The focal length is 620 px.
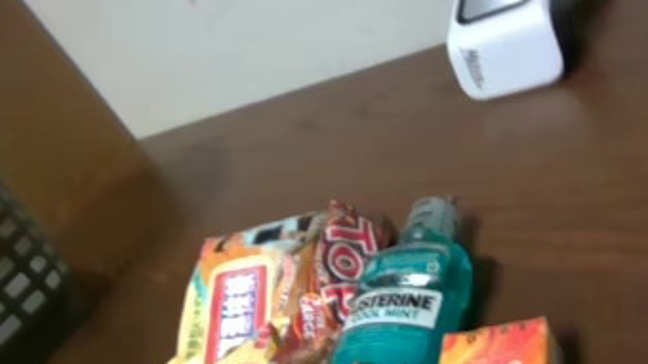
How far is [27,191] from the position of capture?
3.245ft

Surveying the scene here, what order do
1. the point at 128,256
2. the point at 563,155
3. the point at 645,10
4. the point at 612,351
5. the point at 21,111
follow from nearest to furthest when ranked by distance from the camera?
the point at 612,351, the point at 563,155, the point at 645,10, the point at 128,256, the point at 21,111

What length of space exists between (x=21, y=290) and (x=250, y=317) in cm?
28.6

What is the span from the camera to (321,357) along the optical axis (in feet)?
1.110

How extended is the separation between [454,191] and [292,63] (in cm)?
42.4

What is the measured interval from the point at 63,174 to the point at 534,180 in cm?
85.6

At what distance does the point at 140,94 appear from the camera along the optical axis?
1026 mm

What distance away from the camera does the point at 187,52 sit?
2.954 ft

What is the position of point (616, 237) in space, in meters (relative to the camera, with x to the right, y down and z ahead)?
(0.154, 0.029, 0.323)

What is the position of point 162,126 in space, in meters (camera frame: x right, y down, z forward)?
(-0.274, -0.093, 1.058)

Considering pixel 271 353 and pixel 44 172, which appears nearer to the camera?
pixel 271 353

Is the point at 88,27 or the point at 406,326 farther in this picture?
the point at 88,27

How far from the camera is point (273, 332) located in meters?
0.374

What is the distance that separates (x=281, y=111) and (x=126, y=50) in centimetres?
32.3

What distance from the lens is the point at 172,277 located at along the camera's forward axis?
58.2 centimetres

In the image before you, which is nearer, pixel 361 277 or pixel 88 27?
pixel 361 277

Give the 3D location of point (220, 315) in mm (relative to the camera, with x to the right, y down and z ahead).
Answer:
(-70, 90, 414)

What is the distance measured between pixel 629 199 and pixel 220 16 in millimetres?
614

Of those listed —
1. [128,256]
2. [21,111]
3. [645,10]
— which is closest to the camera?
[645,10]

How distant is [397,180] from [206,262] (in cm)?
16.3

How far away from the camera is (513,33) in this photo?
46.9 centimetres

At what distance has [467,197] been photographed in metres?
0.427

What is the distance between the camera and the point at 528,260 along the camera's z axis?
0.346 metres
